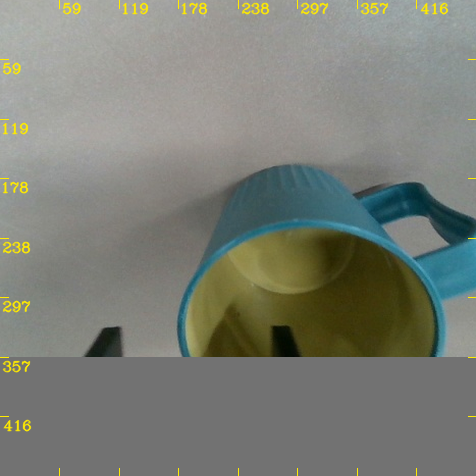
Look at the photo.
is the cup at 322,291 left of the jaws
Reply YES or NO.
NO.

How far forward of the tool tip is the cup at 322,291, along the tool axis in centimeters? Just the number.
3.9

